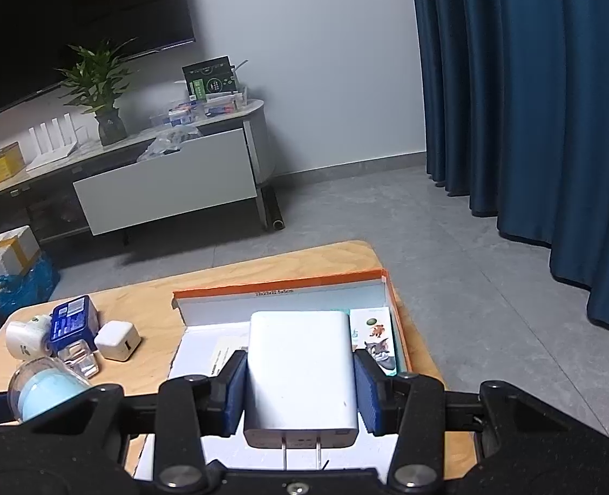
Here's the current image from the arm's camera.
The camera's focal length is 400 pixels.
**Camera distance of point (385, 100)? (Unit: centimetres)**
159.8

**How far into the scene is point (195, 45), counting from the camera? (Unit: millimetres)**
1417

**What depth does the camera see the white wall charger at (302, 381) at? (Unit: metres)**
0.119

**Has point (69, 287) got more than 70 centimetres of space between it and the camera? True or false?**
true

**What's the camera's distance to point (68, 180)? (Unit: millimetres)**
1290

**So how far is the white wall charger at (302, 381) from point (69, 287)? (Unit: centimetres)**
150.0

